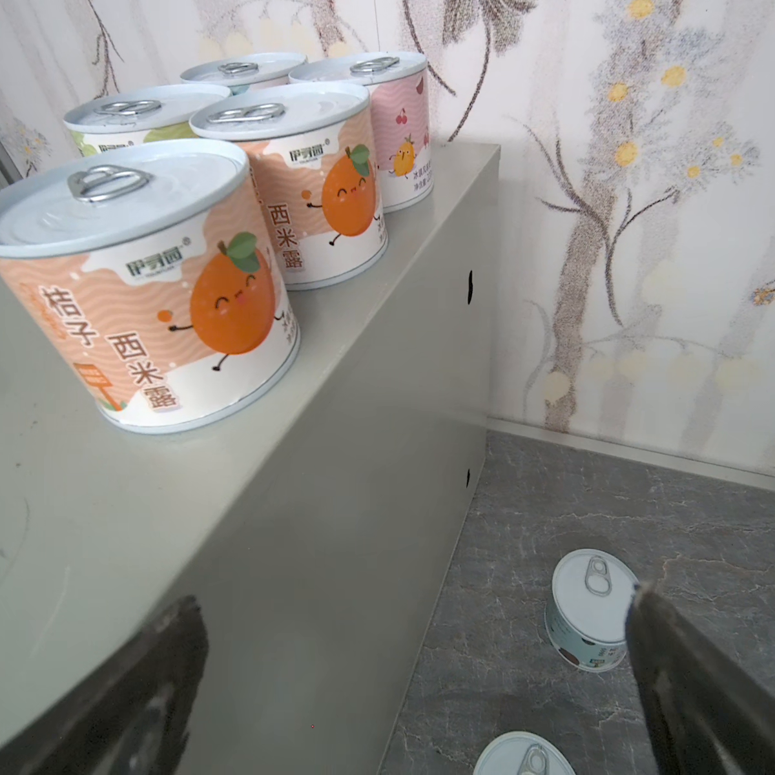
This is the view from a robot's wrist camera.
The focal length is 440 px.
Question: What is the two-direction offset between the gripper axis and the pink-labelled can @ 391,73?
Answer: left 0.8 cm, up 11.3 cm

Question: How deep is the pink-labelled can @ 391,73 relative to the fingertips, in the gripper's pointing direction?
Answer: 19.2 cm

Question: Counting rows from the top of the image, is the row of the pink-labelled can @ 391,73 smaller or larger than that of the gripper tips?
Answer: smaller

